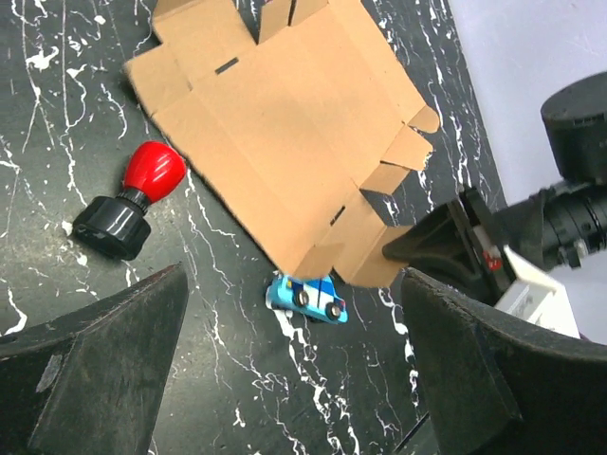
Question: Looking through the back of a transparency of this image, is the red knob on the right or left of the toy car?
Answer: Right.

Question: If the gripper moved right, as seen from its wrist camera, would that carry it toward the red knob?
Answer: No.

